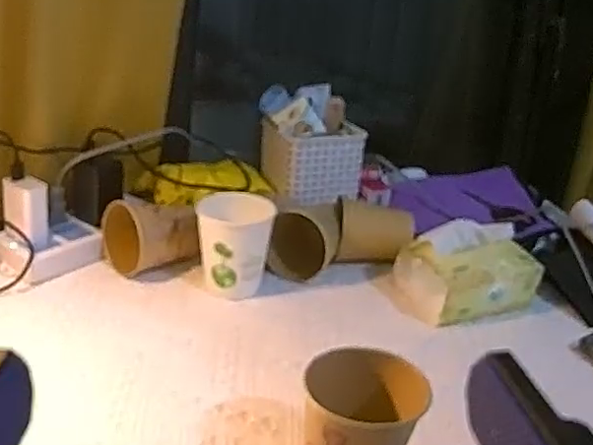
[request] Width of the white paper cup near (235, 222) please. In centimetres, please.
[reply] 6.0 cm
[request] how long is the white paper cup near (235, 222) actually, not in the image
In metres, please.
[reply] 0.098 m
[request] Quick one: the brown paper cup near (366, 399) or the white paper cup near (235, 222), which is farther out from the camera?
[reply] The white paper cup
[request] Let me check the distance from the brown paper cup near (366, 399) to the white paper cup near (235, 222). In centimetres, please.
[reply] 24.3 cm
